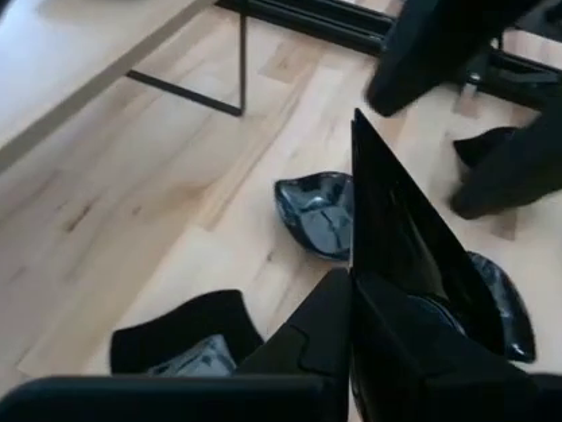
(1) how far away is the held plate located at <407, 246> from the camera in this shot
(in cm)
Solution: 11.3
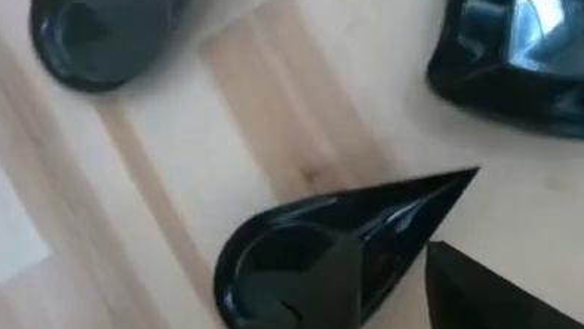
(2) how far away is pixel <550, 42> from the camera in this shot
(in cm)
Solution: 12.1
